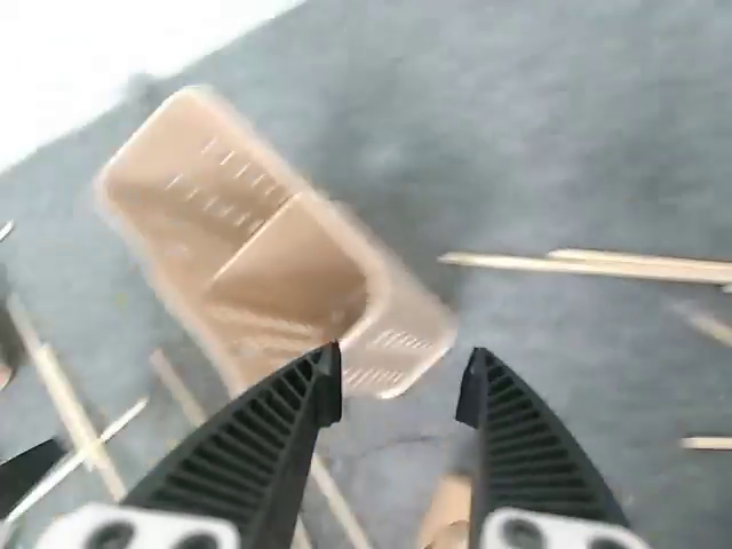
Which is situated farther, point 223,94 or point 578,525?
point 223,94

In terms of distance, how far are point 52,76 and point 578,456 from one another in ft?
1.724

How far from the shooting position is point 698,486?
0.900 ft

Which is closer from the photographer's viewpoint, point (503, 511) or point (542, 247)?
point (503, 511)

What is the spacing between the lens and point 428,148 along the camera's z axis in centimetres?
37.0

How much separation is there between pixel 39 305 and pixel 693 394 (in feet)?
1.738

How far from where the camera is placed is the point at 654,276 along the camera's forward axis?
11.86 inches

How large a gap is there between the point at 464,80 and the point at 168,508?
35.5 centimetres

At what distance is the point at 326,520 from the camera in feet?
1.111

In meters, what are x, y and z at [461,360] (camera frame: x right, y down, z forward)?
(0.054, 0.055, 0.331)

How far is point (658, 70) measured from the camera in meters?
0.328

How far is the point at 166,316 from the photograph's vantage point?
43.5 centimetres

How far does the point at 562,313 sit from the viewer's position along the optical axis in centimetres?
31.6

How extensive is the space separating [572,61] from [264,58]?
0.250 meters

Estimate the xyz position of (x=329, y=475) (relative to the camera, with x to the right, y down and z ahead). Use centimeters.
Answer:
(-3.2, 13.4, 34.5)

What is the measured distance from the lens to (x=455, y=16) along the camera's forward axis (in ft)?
1.267

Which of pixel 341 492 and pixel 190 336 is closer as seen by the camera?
pixel 341 492

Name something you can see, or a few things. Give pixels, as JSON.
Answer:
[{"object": "basket", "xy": [256, 269]}]
